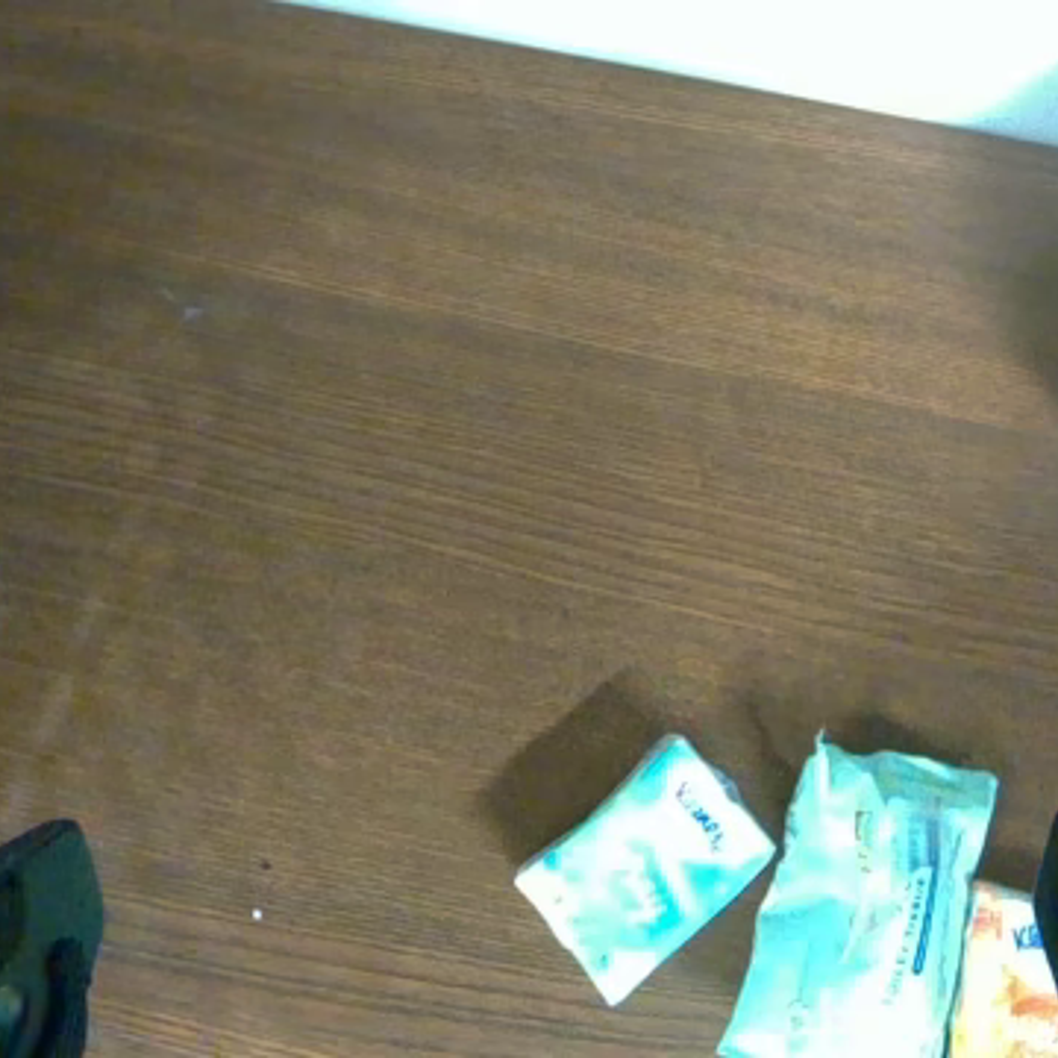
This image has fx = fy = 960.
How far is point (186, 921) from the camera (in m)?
0.335
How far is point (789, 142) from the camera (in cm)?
44.0
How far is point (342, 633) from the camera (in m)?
0.367
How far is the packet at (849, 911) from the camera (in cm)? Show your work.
Physical span ≈ 6.2 cm
Edges: (769, 895), (962, 934)
Span in the image = √((962 - 769)² + (934 - 895)²) = 197 px
Depth = focal length × physical span / span in the image = 960 × 6.2 / 197 = 30.2 cm
